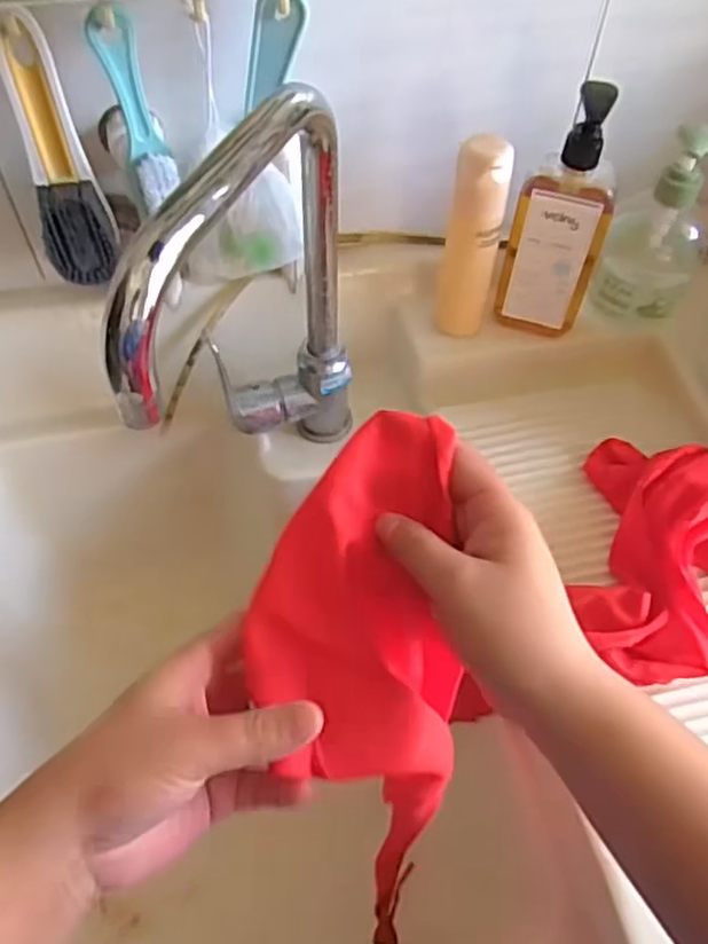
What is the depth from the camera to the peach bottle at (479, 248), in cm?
59.1
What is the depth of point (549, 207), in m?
0.556
